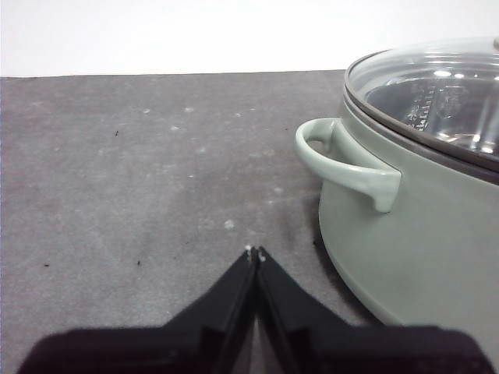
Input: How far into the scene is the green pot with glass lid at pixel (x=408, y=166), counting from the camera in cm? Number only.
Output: 17.0
